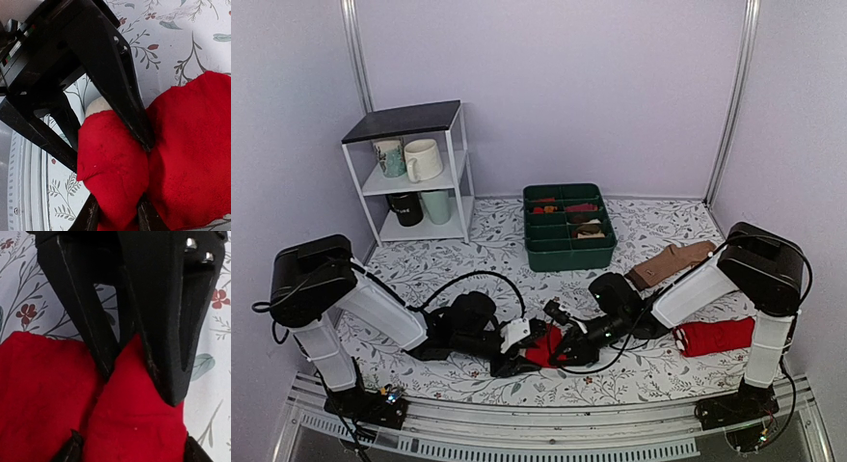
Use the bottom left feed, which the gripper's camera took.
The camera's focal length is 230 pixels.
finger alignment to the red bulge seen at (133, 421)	right 0.0 in and up 1.0 in
